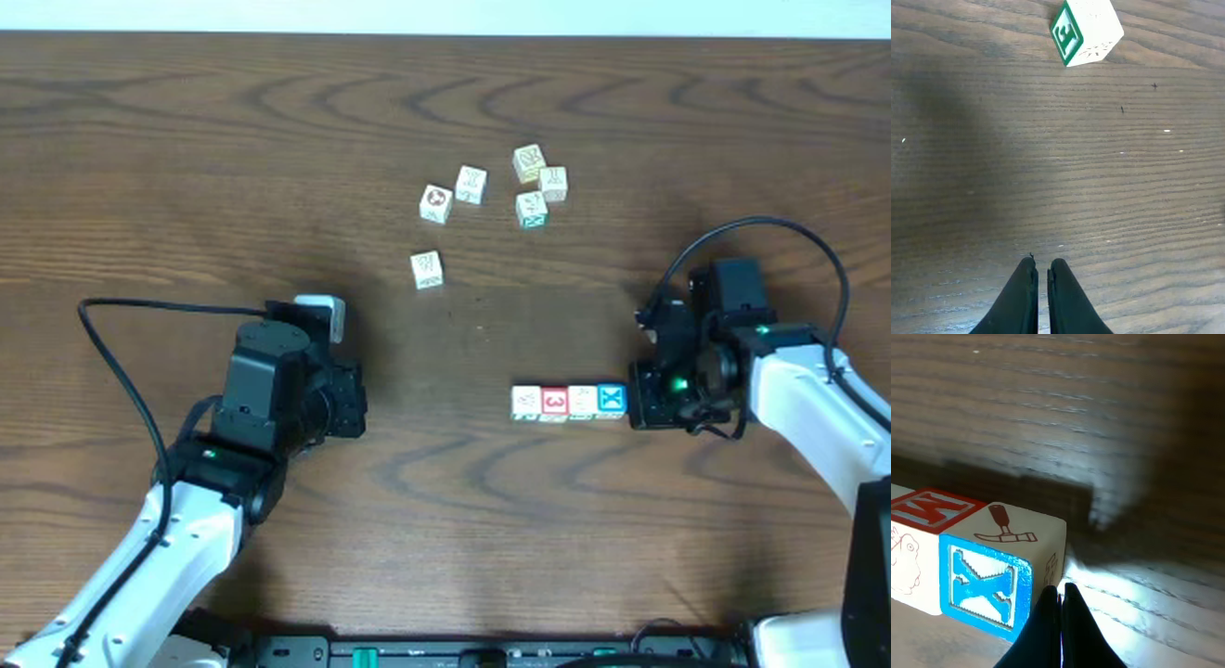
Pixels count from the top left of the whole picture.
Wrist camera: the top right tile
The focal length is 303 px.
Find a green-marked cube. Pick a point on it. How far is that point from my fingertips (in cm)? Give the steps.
Where the fingertips would meet: at (1040, 274), depth ≈ 9.5 cm
Green-marked cube: at (1087, 33), depth ≈ 17.6 cm
Forward = object depth - fingertip depth = 17.6 - 9.5 = 8.1 cm
Right of the fingertips ≈ 2.6 cm
Down from the fingertips ≈ -11.2 cm
Straight-line distance = √(forward² + right² + down²) = √(8.1² + 2.6² + (-11.2)²) = 14.1 cm
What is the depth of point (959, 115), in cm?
17.0
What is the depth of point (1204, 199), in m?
0.21
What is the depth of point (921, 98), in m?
0.17
